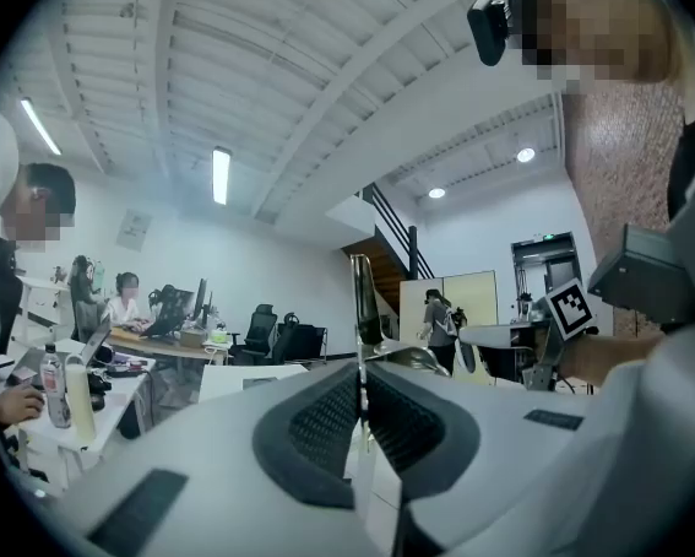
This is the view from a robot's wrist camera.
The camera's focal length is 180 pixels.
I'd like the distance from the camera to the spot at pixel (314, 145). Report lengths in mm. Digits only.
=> 2076
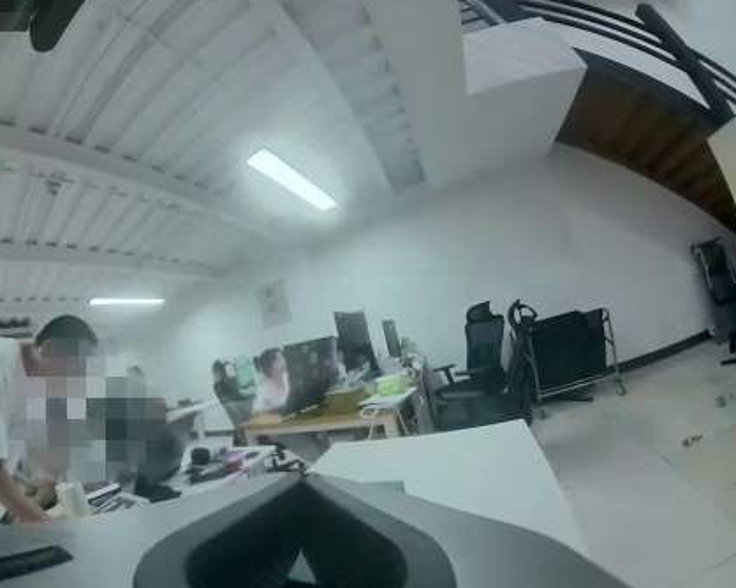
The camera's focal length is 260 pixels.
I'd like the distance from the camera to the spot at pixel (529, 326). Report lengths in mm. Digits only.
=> 1673
